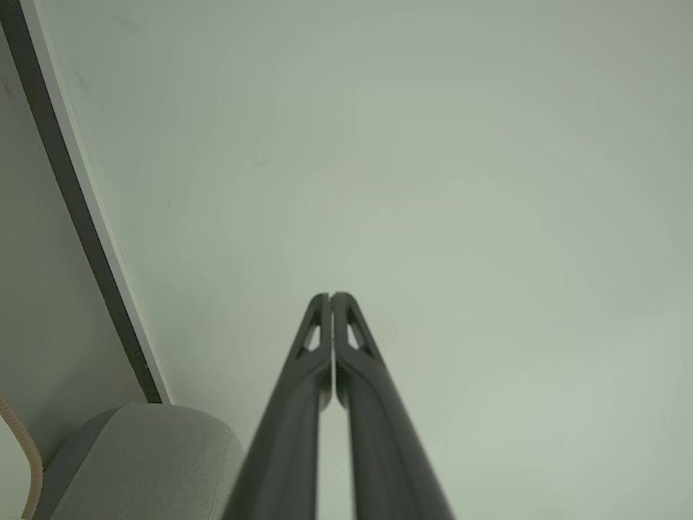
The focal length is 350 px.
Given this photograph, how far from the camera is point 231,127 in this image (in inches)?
22.73

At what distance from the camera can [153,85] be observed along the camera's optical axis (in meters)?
0.54

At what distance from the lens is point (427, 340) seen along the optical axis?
823mm

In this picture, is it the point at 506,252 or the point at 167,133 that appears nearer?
the point at 167,133

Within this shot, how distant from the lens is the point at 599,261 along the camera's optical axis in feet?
2.36

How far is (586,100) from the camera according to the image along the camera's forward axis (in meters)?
0.57

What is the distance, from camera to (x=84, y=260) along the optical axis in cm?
67.9

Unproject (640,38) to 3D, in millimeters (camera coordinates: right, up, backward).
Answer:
(428, 322, -529)

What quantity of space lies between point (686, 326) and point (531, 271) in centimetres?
41.8

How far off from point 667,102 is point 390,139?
1.432 ft

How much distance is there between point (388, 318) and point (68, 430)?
0.69 metres

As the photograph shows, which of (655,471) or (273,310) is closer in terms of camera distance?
(273,310)

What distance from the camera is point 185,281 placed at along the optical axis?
2.390ft

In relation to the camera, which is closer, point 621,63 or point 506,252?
point 621,63

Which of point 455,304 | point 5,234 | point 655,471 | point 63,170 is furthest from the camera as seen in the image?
point 655,471

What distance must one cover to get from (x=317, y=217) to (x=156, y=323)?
0.47m

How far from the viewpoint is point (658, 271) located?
2.399 feet

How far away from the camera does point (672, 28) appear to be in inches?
20.58

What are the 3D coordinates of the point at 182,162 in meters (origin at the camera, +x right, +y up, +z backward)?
(-0.286, 0.171, -0.604)

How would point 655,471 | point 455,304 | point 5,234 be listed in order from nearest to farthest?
point 5,234, point 455,304, point 655,471

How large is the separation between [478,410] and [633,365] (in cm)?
38.0

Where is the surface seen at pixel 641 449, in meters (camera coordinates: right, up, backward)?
(0.881, -0.566, -1.046)

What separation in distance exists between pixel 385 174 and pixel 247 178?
24.2 centimetres
